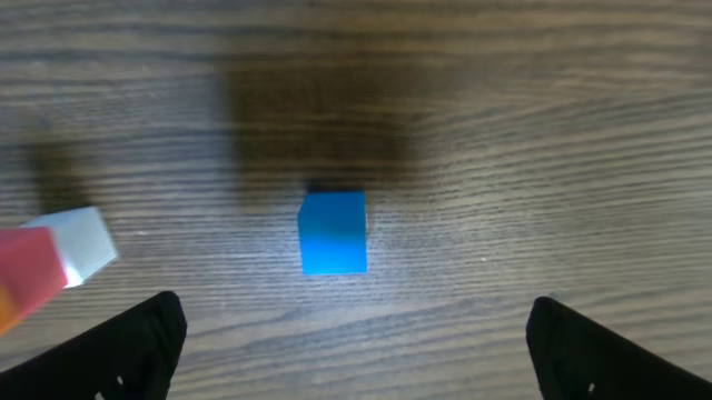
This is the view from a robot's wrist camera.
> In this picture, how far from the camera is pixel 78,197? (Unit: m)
0.162
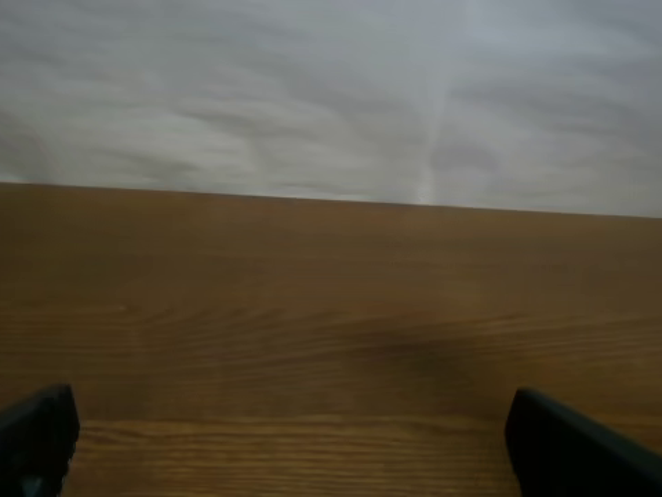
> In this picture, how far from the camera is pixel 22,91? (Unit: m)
0.514
